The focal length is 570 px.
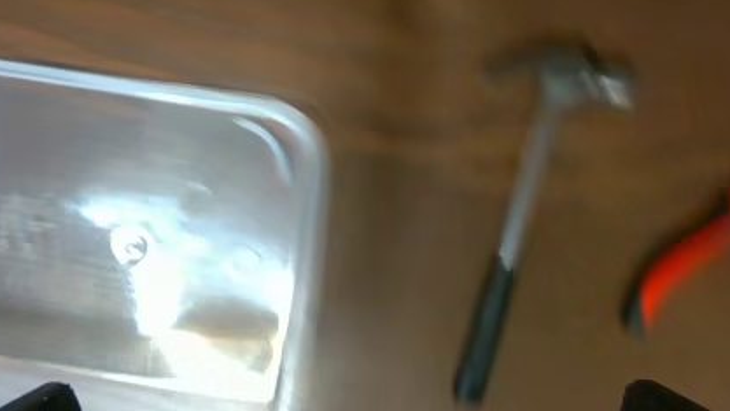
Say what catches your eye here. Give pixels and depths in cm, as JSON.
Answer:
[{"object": "hammer", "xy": [491, 317], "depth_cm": 28.8}]

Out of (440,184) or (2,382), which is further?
(2,382)

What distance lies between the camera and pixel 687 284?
0.965ft

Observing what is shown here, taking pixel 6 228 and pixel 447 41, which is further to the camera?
pixel 6 228

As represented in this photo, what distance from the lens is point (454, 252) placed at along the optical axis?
0.291 m

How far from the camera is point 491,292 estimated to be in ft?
0.939

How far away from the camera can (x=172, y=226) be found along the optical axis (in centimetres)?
28.8

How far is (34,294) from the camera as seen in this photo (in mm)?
298

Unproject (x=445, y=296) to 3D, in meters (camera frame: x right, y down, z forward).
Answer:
(0.042, 0.047, 0.296)

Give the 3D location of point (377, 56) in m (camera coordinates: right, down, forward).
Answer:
(0.005, -0.070, 0.269)

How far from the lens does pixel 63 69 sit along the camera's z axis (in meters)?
0.270

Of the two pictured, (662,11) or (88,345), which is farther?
(88,345)

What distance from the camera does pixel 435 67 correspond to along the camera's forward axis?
270mm

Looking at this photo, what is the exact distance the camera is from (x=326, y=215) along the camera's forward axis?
28.7 cm

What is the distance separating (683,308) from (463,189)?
0.132 metres

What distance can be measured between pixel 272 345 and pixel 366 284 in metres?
0.062

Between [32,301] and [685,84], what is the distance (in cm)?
34.9

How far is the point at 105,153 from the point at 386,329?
0.170 metres
